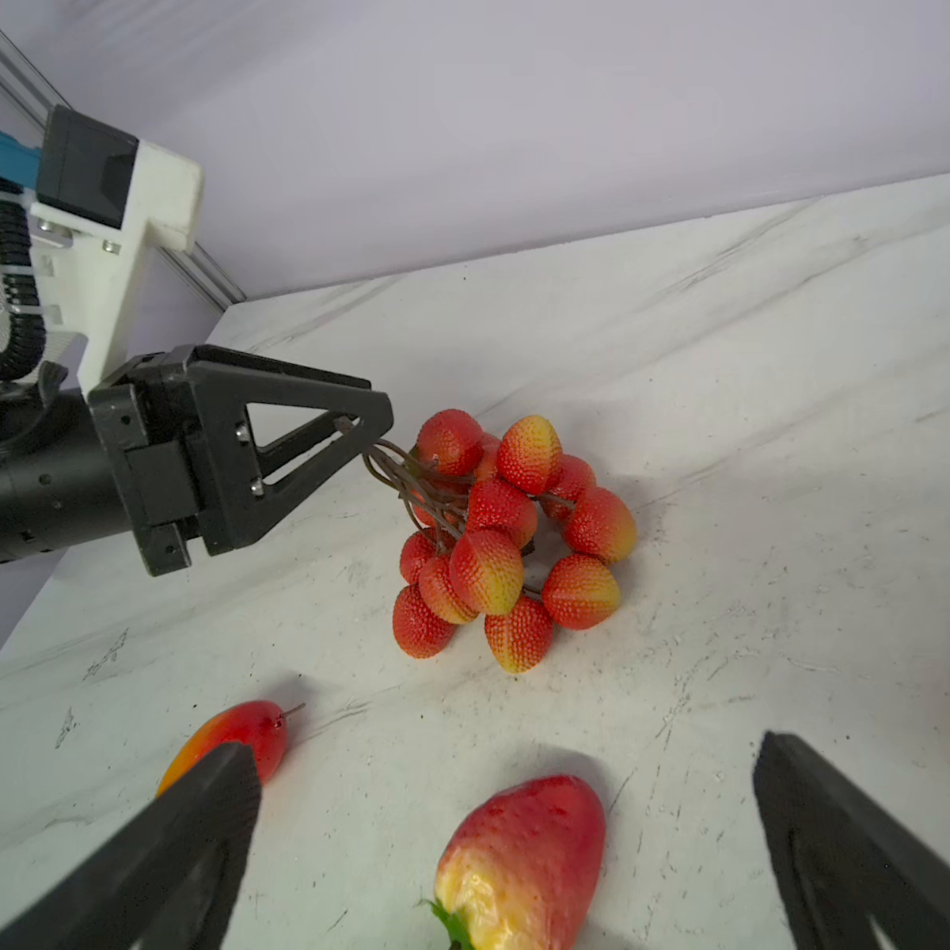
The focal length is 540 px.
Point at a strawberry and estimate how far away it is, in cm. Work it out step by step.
Location: (518, 872)
Endpoints: (438, 862), (601, 862)
Span in pixels = 601 − 438 = 163 px
Real span ≈ 6.7 cm
Distance from the camera = focal length × real span / span in pixels = 540 × 6.7 / 163 = 22.2 cm
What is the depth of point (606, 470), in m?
0.341
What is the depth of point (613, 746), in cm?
25.8
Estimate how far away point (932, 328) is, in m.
0.300
